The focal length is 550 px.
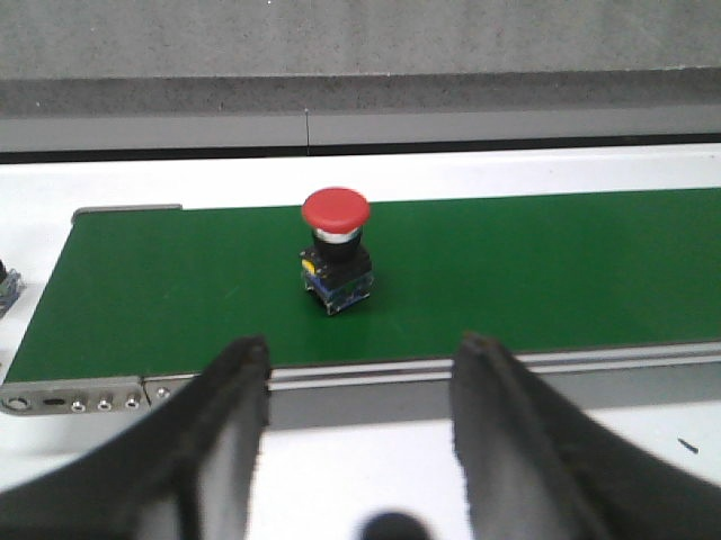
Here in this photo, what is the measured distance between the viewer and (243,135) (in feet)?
1.894

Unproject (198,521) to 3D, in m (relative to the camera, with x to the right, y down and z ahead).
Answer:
(-0.022, 0.037, 0.075)

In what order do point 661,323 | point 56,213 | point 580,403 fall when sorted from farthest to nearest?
point 56,213 → point 580,403 → point 661,323

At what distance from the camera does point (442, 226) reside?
0.410m

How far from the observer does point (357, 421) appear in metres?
0.367

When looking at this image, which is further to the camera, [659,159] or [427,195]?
[659,159]

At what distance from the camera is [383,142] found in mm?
595

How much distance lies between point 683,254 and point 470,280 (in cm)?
15.6

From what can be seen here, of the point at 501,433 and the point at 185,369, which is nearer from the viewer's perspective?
the point at 501,433

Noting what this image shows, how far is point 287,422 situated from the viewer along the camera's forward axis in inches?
14.36

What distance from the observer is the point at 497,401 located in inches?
3.68

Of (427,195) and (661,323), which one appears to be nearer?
(661,323)

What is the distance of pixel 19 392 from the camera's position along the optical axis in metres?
0.302

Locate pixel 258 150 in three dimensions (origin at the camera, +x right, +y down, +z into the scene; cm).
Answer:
(-11.0, -10.2, 59.2)

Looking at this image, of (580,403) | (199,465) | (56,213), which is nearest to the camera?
(199,465)

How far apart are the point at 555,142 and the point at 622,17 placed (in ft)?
0.593

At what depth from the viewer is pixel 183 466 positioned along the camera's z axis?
71 mm

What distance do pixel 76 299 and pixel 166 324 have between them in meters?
0.064

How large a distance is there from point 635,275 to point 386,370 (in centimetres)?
18.7

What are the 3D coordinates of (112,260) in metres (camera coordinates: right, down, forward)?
(-0.169, 0.010, 0.377)

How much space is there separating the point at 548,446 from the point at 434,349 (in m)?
0.256

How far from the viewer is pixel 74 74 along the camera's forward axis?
0.513 meters

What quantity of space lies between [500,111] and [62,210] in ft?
1.432
